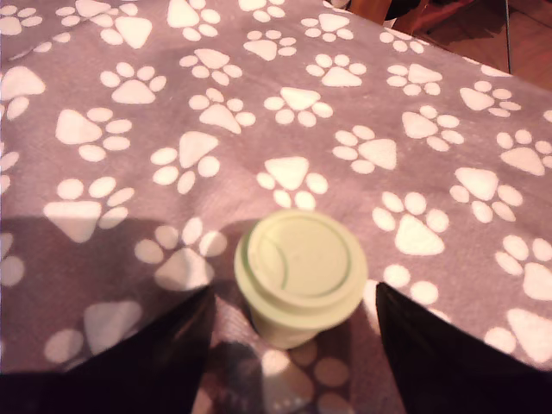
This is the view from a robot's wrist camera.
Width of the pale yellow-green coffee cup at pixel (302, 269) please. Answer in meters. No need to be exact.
0.03 m.
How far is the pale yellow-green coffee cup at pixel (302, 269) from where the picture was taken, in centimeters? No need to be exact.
10 cm.
